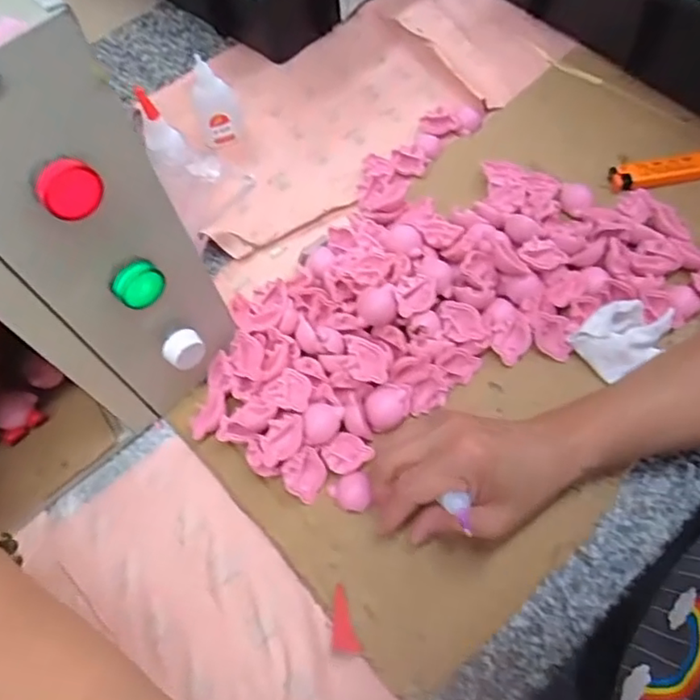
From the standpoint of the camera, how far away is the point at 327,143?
23.19 inches

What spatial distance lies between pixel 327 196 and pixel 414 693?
41.3 cm

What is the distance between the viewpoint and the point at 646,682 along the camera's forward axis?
0.938 feet

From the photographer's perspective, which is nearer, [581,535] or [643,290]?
[581,535]

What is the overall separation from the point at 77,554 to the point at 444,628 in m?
0.26

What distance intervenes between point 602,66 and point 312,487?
1.649ft

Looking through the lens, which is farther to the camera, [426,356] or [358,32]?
[358,32]

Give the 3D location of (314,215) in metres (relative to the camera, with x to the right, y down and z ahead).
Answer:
(-0.033, -0.128, 0.568)

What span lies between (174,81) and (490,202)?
38.4 cm

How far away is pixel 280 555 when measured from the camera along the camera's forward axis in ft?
1.32

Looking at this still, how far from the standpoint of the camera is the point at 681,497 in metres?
0.40

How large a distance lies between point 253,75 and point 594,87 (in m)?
0.35

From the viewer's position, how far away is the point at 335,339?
44.6 cm

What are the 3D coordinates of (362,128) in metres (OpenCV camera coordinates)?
(0.012, -0.220, 0.592)

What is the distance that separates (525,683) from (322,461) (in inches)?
7.18

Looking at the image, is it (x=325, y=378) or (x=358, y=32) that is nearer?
(x=325, y=378)

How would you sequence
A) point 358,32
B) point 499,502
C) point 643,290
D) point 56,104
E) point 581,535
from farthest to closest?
point 358,32, point 643,290, point 581,535, point 499,502, point 56,104

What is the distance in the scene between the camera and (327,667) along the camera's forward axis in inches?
14.28

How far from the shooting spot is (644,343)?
432mm

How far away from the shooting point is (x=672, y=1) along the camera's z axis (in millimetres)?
512

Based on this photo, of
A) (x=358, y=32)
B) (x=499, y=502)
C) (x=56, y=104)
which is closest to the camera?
(x=56, y=104)

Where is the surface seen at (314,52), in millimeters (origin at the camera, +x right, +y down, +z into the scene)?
(-39, -326, 653)

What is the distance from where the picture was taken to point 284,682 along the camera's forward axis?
1.190 feet
